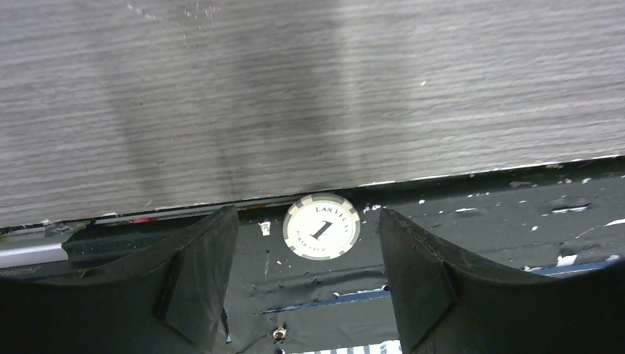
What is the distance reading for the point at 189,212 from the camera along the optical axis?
6.24 inches

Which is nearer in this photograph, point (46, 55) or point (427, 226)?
point (46, 55)

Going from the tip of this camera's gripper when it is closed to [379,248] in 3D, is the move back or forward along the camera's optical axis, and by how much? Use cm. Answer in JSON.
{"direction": "forward", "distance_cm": 2.5}

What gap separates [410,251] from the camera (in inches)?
4.08

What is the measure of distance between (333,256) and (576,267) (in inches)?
5.92

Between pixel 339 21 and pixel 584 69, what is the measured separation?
4.39 inches

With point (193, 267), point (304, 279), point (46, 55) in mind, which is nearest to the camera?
point (193, 267)

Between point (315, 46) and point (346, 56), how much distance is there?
0.01 metres

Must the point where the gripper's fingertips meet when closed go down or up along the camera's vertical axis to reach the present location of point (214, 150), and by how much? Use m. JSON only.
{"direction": "up", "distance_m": 0.031}

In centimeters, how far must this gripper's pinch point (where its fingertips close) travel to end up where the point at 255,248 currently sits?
3.8

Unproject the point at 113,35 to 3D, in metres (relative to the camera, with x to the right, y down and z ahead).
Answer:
(-0.076, -0.054, 0.121)

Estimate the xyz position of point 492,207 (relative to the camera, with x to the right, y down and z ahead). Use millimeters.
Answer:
(95, 16, 168)

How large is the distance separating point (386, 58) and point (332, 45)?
2.3 cm

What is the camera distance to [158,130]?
0.453 feet

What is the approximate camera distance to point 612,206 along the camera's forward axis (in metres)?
0.17

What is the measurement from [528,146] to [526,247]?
0.06 m

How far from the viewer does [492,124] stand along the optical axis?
148 millimetres

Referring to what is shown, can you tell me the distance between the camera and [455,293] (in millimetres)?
72

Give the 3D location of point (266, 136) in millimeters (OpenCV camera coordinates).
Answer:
(-21, -19, 143)

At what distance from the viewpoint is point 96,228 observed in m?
0.16

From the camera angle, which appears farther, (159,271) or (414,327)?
(414,327)

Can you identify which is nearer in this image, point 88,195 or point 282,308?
point 88,195

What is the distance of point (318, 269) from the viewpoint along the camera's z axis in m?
0.18

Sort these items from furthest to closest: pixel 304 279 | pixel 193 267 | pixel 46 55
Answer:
pixel 304 279, pixel 46 55, pixel 193 267

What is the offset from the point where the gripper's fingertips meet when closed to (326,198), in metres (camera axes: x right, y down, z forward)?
(0.010, -0.008, 0.007)

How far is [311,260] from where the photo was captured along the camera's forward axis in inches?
6.85

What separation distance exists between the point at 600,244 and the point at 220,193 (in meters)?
0.22
